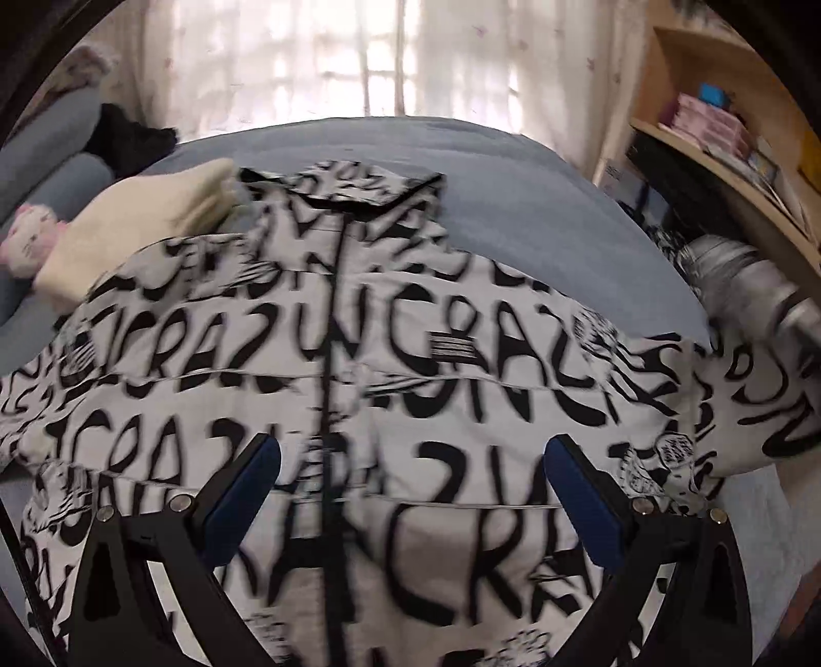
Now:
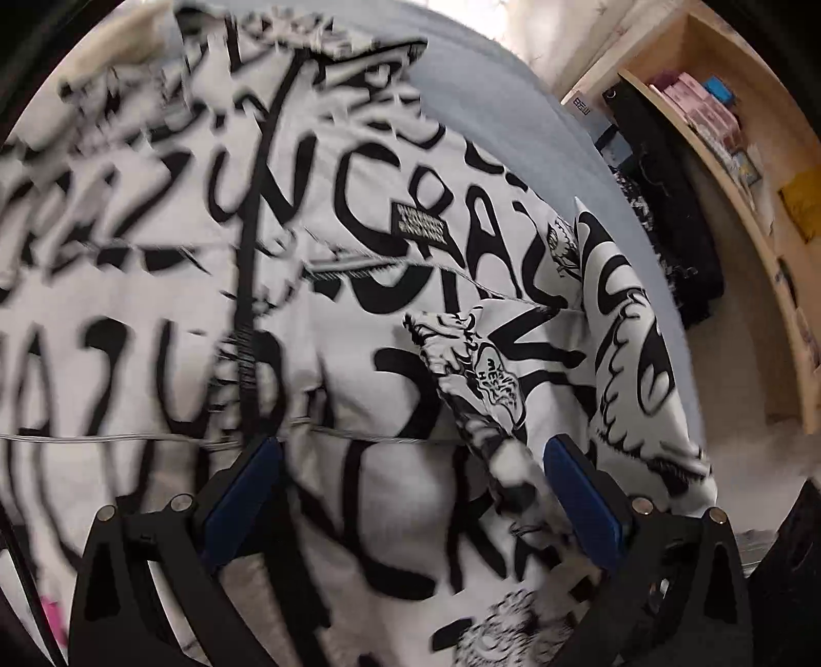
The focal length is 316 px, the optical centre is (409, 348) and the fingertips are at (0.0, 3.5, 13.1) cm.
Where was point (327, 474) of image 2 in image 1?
[375, 525]
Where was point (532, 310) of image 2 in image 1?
[554, 394]
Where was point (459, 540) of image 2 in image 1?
[478, 582]
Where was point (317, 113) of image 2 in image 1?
[366, 266]
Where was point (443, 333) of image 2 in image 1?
[470, 426]
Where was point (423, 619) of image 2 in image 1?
[439, 641]
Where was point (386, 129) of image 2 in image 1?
[421, 270]
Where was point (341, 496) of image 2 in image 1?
[383, 542]
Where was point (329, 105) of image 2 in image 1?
[375, 257]
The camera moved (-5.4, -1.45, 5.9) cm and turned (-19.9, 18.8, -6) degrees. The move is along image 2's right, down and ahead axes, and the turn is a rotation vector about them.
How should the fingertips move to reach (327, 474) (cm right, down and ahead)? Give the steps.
Match in image 1: (375, 525)
Lens distortion: too large to triangulate
Estimated depth ≈ 12.7 cm
Right of the camera ≈ -3.6 cm
Down from the camera ≈ 5.5 cm
From the fingertips = (right, down, depth) − fingertips = (-3.6, 5.5, 12.7) − (0.0, 3.5, 13.1) = (-3.6, 2.0, -0.4) cm
Would closing now pinch that exact spot? no
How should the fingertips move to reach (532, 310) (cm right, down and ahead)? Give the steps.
Match in image 1: (554, 394)
Lens distortion: small
With the camera's turn undone = (554, 394) rotated by (19.9, -18.8, 6) degrees = (442, 292)
Shift in x = 442 − 532 = -90 px
Pixels from centre = 442 − 409 = 33 px
Depth = (focal length × move right − pixels from centre × move ahead) ÷ shift = (316 × (-5.4) − 33 × 5.9) ÷ (-90) = (-1706.4 − 194.7) ÷ (-90) = -1901.1 ÷ (-90) = 21.1 cm
Right of the camera ≈ 8.7 cm
Down from the camera ≈ -2.7 cm
From the fingertips = (right, down, depth) − fingertips = (8.7, -2.7, 21.1) − (0.0, 3.5, 13.1) = (8.7, -6.2, 8.0) cm
Would closing now pinch that exact spot? no
